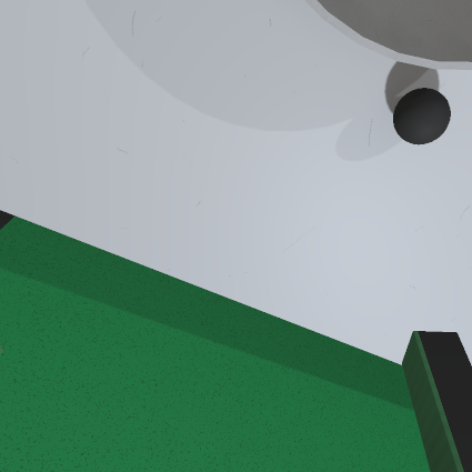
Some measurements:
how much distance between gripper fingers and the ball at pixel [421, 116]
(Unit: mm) About 156 millimeters
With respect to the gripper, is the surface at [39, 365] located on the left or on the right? Left
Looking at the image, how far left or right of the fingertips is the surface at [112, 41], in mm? 71 millimeters to the left
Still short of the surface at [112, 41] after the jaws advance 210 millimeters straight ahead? Nope
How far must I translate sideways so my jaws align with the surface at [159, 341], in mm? 147 millimeters to the left
